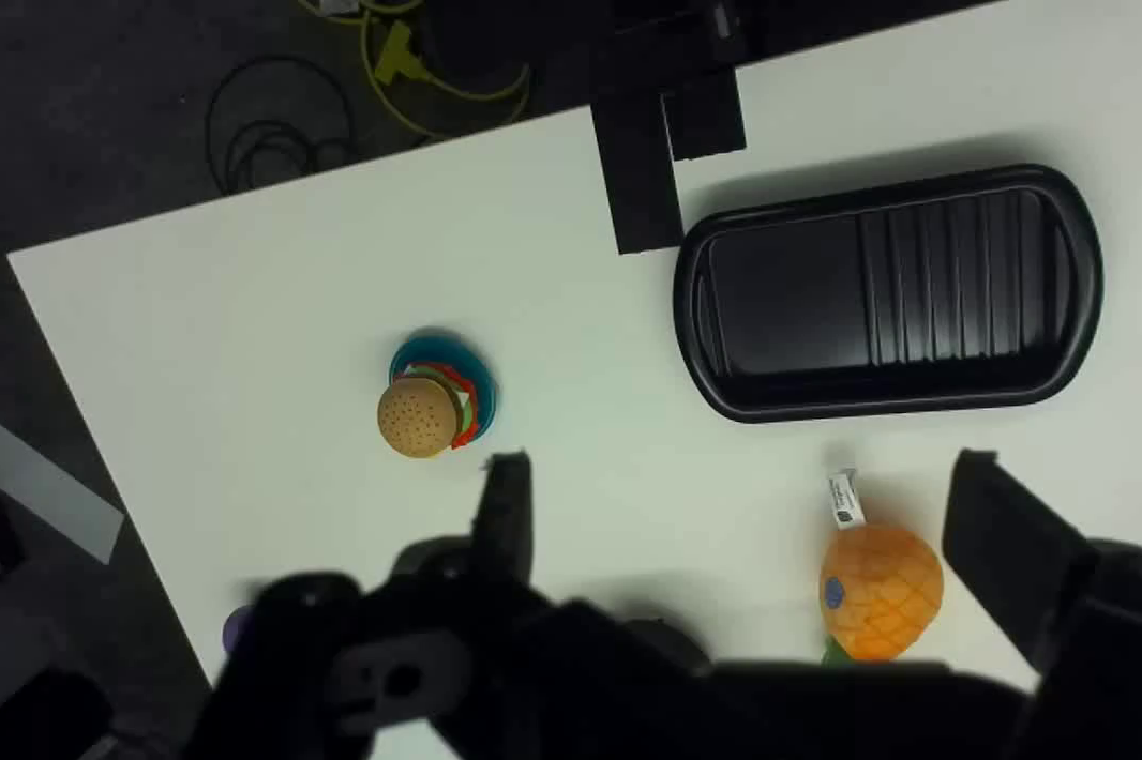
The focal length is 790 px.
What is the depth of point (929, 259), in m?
0.505
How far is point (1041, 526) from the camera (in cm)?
12.8
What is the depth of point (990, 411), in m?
0.540
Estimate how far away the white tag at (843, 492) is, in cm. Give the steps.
Physical size: about 4.0 cm
Edge pixels: (839, 471), (851, 527)
Size in pixels = sqrt((851 - 839)^2 + (527 - 471)^2) = 57 px
Distance from the camera = focal length * physical size / size in pixels = 790 * 4.0 / 57 = 55.4 cm
